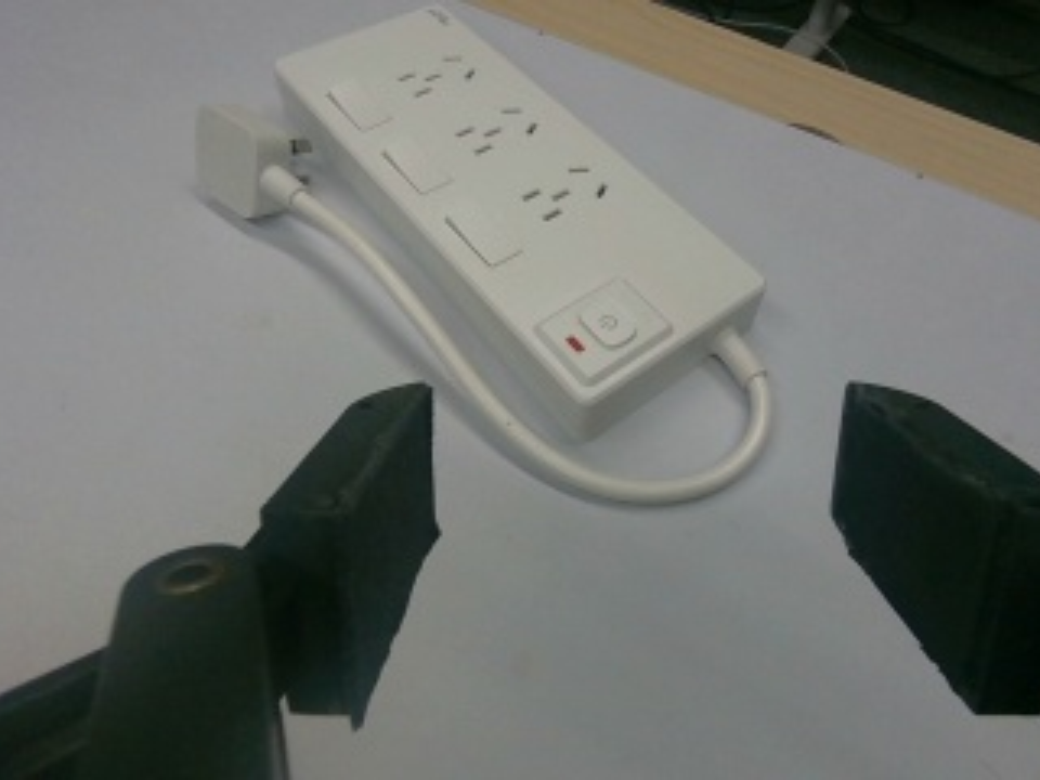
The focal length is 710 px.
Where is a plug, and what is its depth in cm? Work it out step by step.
Pixel: (245, 144)
Endpoints: (223, 202), (259, 115)
Span in pixels = √((259 − 223)² + (202 − 115)²) = 94 px
Real span ≈ 3.7 cm
Distance = focal length × real span / span in pixels = 710 × 3.7 / 94 = 27.9 cm
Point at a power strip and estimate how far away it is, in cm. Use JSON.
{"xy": [583, 271], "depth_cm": 24.4}
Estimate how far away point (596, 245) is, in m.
0.25
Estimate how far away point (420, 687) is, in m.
0.19
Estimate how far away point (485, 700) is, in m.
0.19
